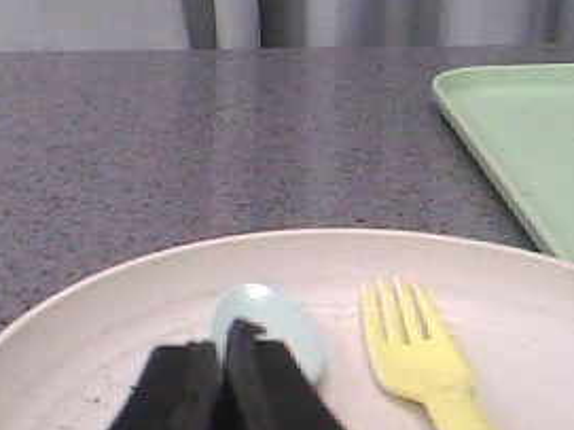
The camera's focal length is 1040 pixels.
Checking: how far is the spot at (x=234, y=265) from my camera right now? roughly 32.0 cm
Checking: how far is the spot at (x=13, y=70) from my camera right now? roughly 59.3 cm
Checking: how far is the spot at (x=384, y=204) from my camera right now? roughly 42.0 cm
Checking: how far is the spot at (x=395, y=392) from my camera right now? roughly 28.7 cm
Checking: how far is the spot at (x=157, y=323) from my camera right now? roughly 30.4 cm
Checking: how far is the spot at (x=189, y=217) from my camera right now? roughly 40.5 cm
